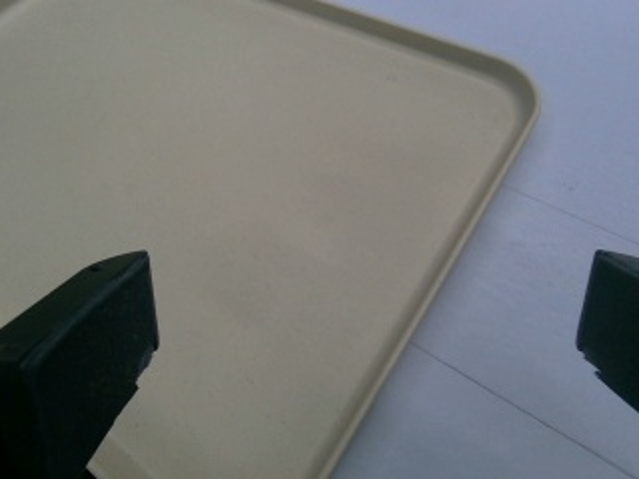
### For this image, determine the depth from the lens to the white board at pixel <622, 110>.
About 23.8 cm.

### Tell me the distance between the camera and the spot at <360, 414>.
About 17.3 cm.

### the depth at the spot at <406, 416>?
About 17.9 cm.

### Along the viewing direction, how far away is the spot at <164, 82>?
About 27.8 cm.

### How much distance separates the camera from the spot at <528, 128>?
About 22.6 cm.

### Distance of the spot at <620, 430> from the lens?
About 17.0 cm.

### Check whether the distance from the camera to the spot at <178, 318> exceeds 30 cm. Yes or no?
No.

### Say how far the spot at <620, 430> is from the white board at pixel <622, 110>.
About 17.0 cm.

